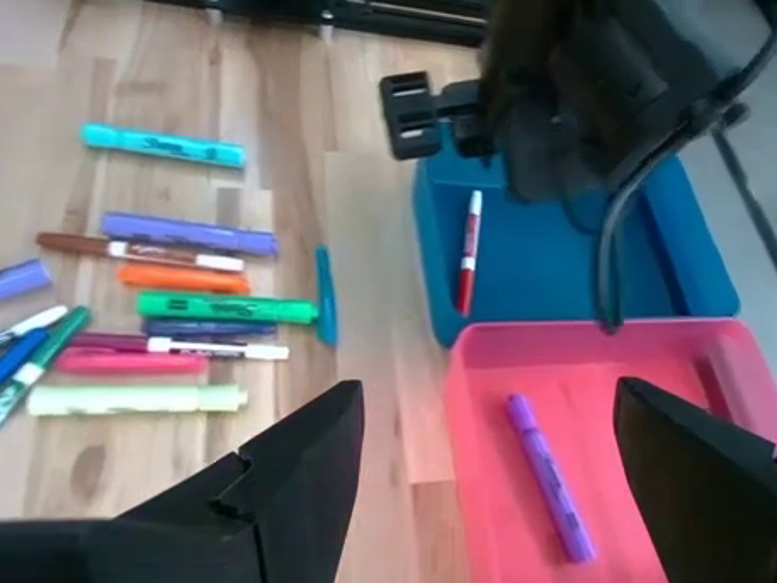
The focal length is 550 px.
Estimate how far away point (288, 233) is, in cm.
44.5
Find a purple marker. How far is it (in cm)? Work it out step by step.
Position in the image: (546, 480)
Endpoints: (516, 394), (584, 561)
Apparent size = √((584 - 516)² + (561 - 394)²) = 180 px
Actual size ≈ 12.2 cm
Distance = focal length × actual size / apparent size = 550 × 12.2 / 180 = 37.3 cm
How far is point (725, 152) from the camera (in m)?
2.19
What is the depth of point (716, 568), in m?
0.07
